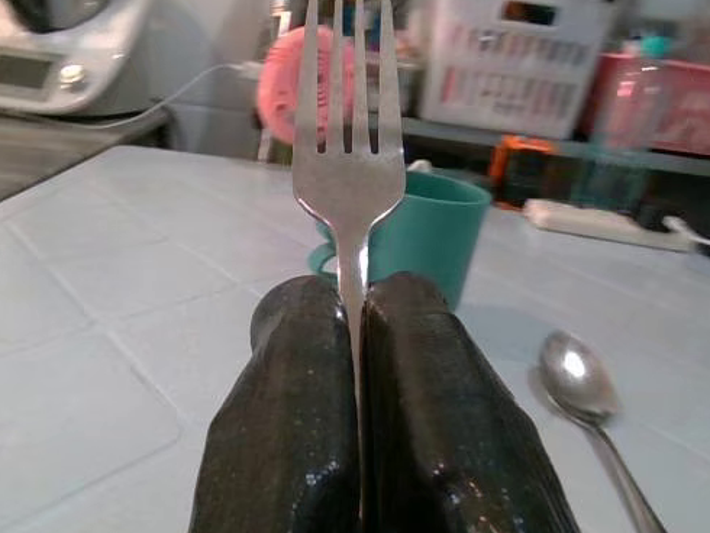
Question: How much distance separates the camera from the silver fork at (345, 161)? Round it. Use a full sentence.
Answer: The picture puts the silver fork at (345, 161) at a depth of 12 cm.

Question: The surface at (83, 71) and the surface at (394, 199): distance? Round it. Reply in plain English.
Answer: Straight-line distance, the surface at (83, 71) to the surface at (394, 199): 86 cm.

Question: Estimate how far the surface at (678, 51) lies from the surface at (93, 326) in the physical scene. Round it. Use a full sentence.
Answer: distance from the surface at (93, 326) to the surface at (678, 51) is roughly 98 cm

